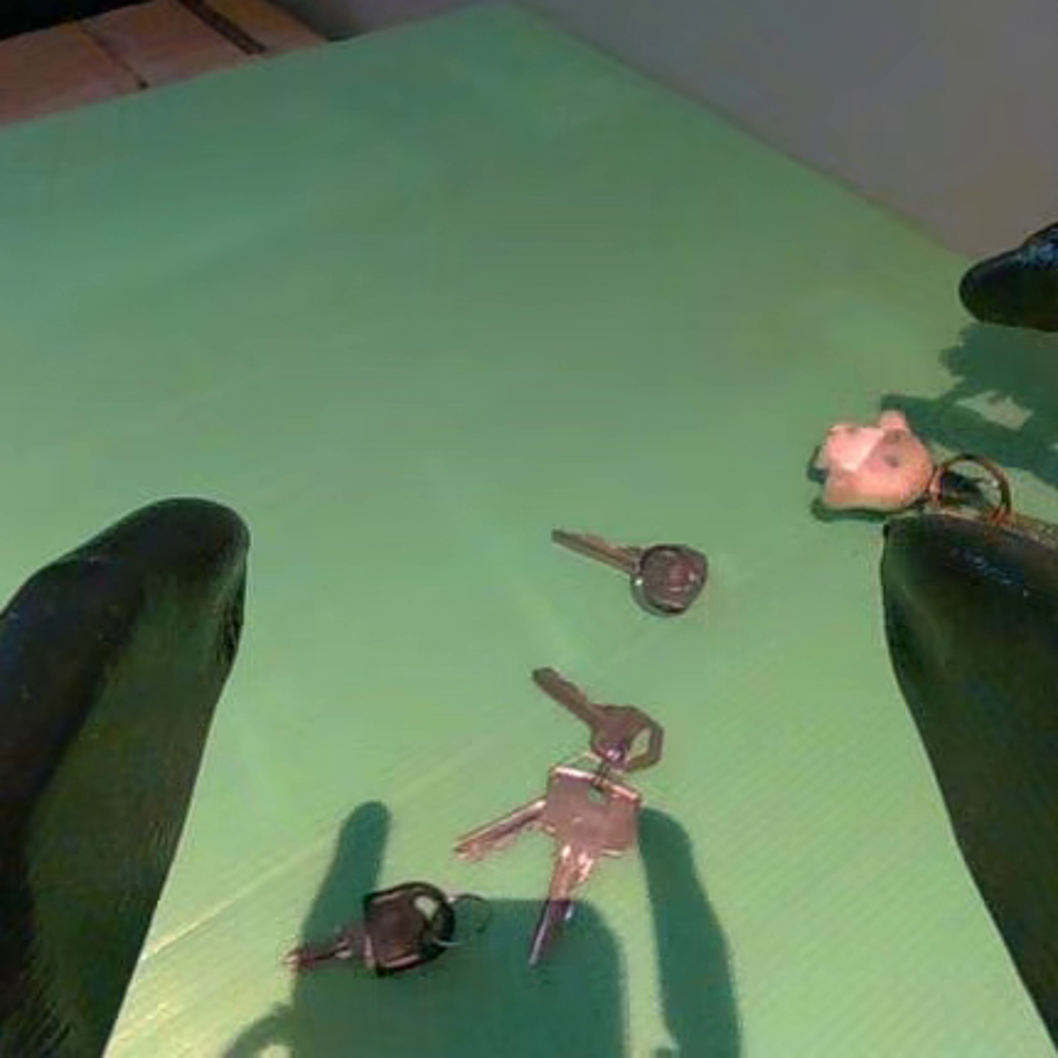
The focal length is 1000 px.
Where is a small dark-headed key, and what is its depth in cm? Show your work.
Pixel: (404, 928)
Endpoints: (286, 960), (454, 914)
Apparent size = √((454 - 286)² + (960 - 914)²) = 174 px
True size ≈ 4.4 cm
Depth = focal length · true size / apparent size = 1000 · 4.4 / 174 = 25.3 cm
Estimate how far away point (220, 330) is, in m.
0.420
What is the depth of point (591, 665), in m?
0.315
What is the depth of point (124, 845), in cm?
7.4
